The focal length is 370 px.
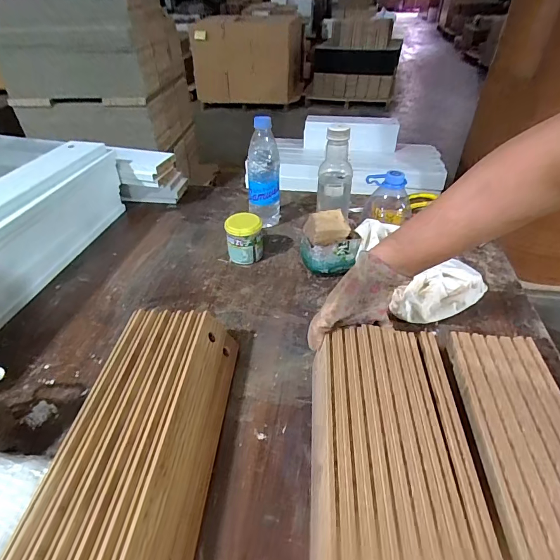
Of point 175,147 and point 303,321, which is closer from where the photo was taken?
point 303,321

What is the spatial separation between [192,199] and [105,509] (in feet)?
2.190

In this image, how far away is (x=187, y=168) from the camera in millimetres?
2451

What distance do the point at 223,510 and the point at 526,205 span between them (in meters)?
0.405

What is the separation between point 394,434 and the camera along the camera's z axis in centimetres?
34.7

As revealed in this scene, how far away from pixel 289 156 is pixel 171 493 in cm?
202.5

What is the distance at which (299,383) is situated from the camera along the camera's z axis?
0.477m

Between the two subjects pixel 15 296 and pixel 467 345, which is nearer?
pixel 467 345

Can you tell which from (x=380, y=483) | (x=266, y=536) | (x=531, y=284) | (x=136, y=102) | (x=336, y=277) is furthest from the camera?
(x=136, y=102)

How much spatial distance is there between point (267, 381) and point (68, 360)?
10.91 inches

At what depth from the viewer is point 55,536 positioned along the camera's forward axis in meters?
0.292

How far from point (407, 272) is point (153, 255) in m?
0.479

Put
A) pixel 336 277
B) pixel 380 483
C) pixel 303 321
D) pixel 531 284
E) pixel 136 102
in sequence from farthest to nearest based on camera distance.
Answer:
pixel 136 102, pixel 531 284, pixel 336 277, pixel 303 321, pixel 380 483

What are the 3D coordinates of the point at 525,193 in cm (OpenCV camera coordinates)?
(21.4, -7.6, 32.1)

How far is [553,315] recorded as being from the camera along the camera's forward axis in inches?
63.53

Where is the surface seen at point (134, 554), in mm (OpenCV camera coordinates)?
(-113, 213, 286)

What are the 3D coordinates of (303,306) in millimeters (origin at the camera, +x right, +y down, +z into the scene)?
(38, 43, 586)

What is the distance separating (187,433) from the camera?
0.377 m

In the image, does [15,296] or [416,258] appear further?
[15,296]

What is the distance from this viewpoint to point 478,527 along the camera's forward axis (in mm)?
287

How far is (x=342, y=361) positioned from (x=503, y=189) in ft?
0.761

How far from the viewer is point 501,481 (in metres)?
0.316

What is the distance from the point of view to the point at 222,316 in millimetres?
570
